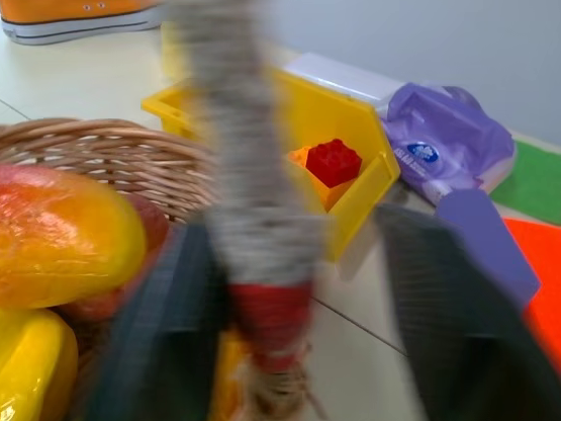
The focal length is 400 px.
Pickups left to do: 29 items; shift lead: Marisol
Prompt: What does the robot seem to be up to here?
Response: Holding or moving a pale, red-banded object

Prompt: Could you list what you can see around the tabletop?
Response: Basket, fake-looking fruit, yellow bin, blocks, purple packet, colored flat pieces, blurry pale rod

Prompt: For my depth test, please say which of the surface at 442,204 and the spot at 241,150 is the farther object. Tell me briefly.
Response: the surface at 442,204

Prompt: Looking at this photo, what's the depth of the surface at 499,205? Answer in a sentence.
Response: I'd say 0.390 meters.

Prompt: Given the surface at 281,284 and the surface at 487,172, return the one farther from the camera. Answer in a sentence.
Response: It would be the surface at 487,172.

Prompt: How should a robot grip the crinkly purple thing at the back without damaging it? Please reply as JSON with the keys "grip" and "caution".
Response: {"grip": "close gently across the body of the soft packet", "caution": "avoid squeezing hard or tearing the wrapper"}

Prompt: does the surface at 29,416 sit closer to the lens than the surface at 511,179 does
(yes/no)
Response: Yes

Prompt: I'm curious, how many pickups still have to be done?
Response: 29 items

